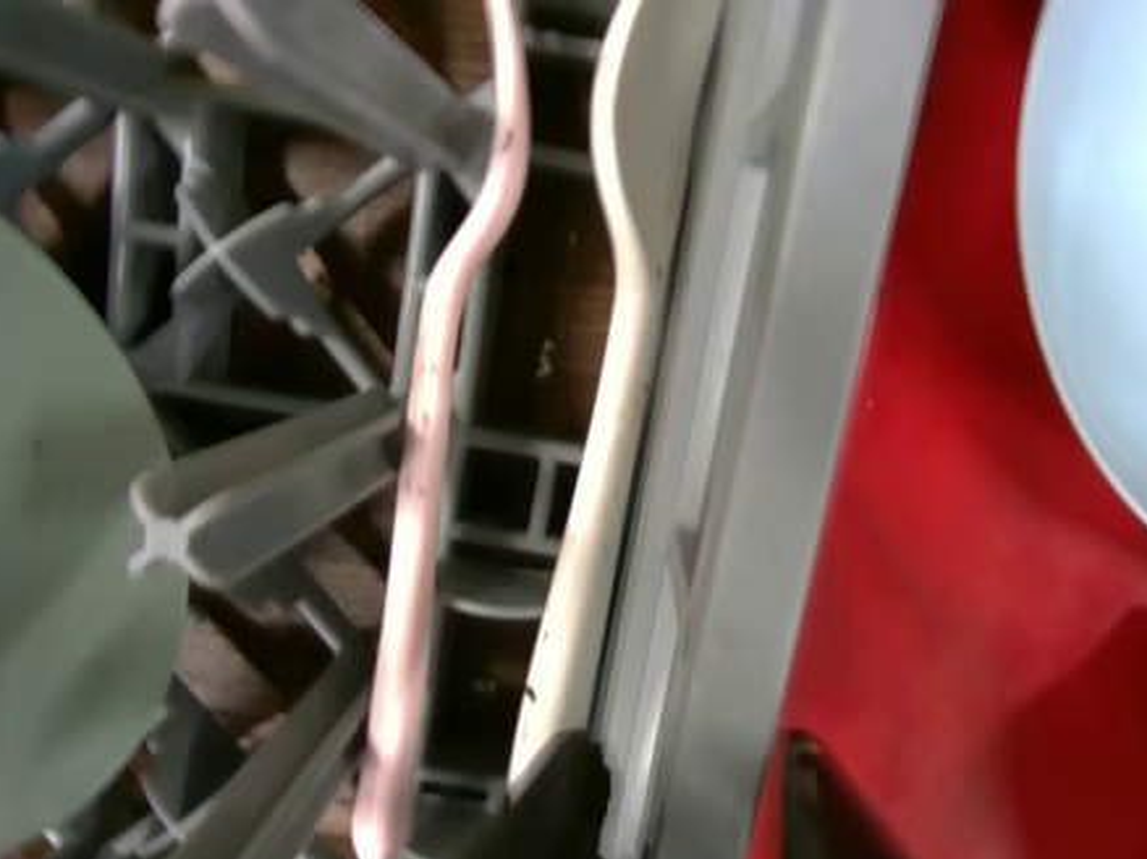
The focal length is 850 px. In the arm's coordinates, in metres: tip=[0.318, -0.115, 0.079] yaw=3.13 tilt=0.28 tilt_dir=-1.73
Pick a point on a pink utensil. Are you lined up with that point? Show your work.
Pink utensil: pixel (436, 394)
Where the gripper would land: (684, 774)
Gap right in the picture ≈ -0.038 m
Gap up in the picture ≈ 0.039 m
Picture right, in the arm's axes = (cos(yaw), sin(yaw)) = (cos(3.13), sin(3.13)) = (-1.000, 0.012)
Picture up, in the arm's axes = (-sin(yaw), cos(yaw)) = (-0.012, -1.000)
Move = gap right · picture right + gap up · picture up = -0.038 · (-1.000, 0.012) + 0.039 · (-0.012, -1.000) = (0.038, -0.039) m
New position = tip + move = (0.318, -0.115) + (0.038, -0.039) = (0.356, -0.154) m
Length of the move = √(0.038² + (-0.039)²) = 0.054 m
Lined up (within 0.02 m)? 0.054 ≥ 0.02, so no
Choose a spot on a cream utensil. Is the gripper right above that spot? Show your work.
Cream utensil: pixel (616, 394)
Where the gripper would land: (684, 774)
Gap right in the picture ≈ -0.009 m
Gap up in the picture ≈ 0.038 m
Picture right, in the arm's axes = (cos(yaw), sin(yaw)) = (cos(3.13), sin(3.13)) = (-1.000, 0.012)
Picture up, in the arm's axes = (-sin(yaw), cos(yaw)) = (-0.012, -1.000)
Move = gap right · picture right + gap up · picture up = -0.009 · (-1.000, 0.012) + 0.038 · (-0.012, -1.000) = (0.009, -0.038) m
New position = tip + move = (0.318, -0.115) + (0.009, -0.038) = (0.327, -0.153) m
Length of the move = √(0.009² + (-0.038)²) = 0.039 m
Lined up (within 0.02 m)? 0.039 ≥ 0.02, so no
